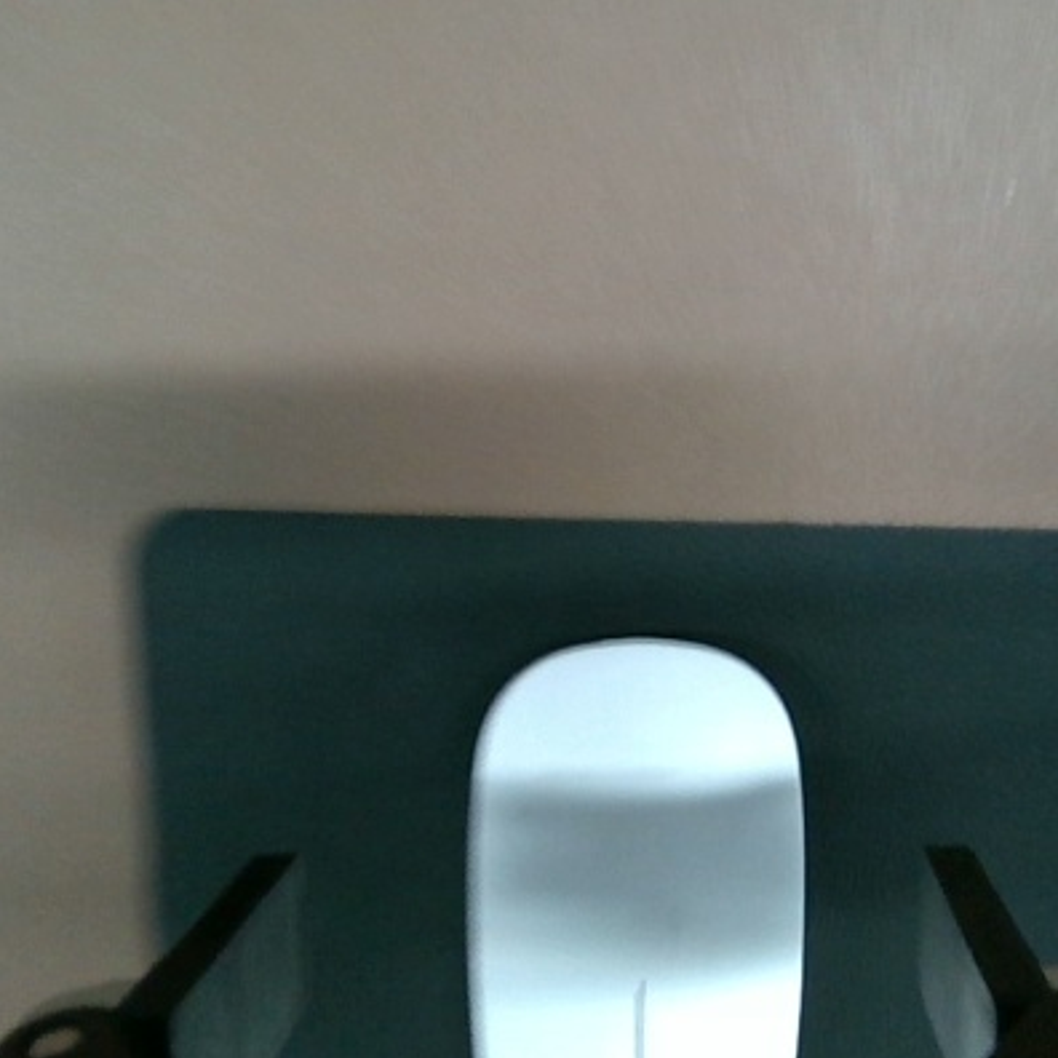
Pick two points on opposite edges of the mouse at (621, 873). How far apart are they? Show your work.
True span: about 5.9 cm
Edge pixels: (466, 873), (802, 873)
Span in the image = 802 - 466 = 336 px
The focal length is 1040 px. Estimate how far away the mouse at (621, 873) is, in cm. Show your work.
Depth = focal length * true span / span in the image = 1040 * 5.9 / 336 = 18.3 cm
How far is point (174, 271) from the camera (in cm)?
17.6
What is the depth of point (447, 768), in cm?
19.5
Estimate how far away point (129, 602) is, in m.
0.186
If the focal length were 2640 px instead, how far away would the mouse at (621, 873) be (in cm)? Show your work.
Depth = focal length * true span / span in the image = 2640 * 5.9 / 336 = 46.4 cm
